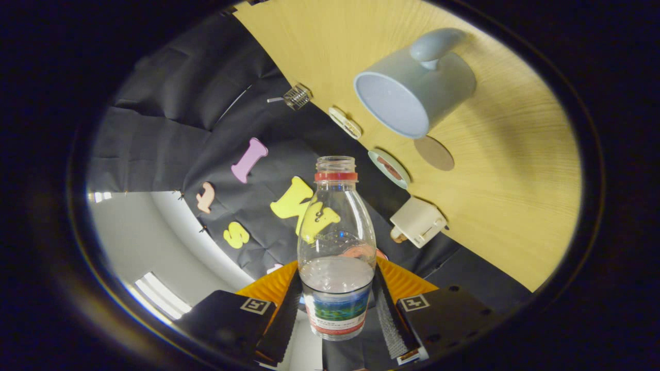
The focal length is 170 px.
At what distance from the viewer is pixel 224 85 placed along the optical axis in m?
0.606

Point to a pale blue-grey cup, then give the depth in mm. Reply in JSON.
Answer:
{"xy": [412, 87], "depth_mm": 75}

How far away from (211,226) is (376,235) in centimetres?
121.4

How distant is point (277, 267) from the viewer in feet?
3.370

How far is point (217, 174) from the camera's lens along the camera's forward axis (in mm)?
925

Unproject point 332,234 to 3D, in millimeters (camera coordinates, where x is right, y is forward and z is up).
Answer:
(-1, 101, -30)

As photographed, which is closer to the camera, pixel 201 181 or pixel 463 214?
pixel 463 214

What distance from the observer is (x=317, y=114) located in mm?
765

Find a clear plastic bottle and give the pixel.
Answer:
(336, 248)

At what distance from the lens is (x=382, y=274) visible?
0.102 metres

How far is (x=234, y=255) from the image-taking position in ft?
3.519

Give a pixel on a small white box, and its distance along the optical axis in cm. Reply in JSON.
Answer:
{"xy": [417, 221], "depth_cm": 52.4}

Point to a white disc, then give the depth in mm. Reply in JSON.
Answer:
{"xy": [345, 122], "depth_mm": 555}

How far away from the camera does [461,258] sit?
0.697 metres

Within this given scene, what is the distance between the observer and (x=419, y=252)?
0.855m

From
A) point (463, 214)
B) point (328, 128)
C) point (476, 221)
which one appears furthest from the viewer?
point (328, 128)

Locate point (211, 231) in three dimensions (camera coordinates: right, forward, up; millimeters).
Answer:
(-999, 1064, -366)

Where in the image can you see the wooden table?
[515, 196]

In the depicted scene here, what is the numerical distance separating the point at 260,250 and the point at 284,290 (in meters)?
1.116

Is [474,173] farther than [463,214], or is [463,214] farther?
[463,214]

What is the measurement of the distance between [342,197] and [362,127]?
0.507 meters

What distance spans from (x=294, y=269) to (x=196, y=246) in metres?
1.762

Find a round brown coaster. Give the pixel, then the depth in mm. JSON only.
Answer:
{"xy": [434, 152], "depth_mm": 298}
